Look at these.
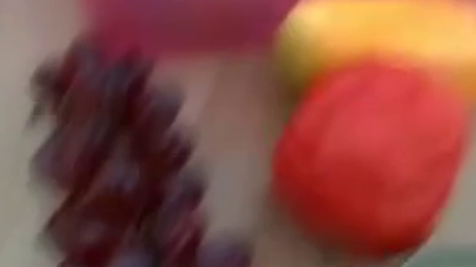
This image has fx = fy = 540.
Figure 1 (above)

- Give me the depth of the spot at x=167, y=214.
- about 0.175 metres
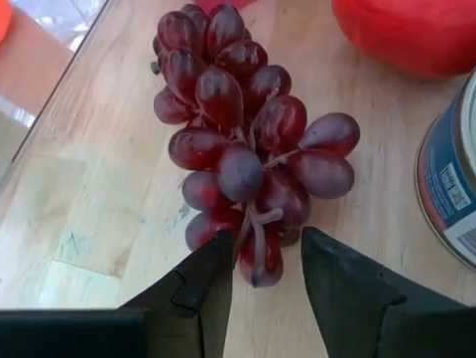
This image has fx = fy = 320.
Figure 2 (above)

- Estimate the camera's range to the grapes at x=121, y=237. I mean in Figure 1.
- about 0.162 metres
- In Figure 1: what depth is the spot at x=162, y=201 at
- about 0.178 metres
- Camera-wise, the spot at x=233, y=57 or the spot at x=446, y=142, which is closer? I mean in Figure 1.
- the spot at x=446, y=142
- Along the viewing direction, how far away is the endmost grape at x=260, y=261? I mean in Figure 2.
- about 0.112 metres
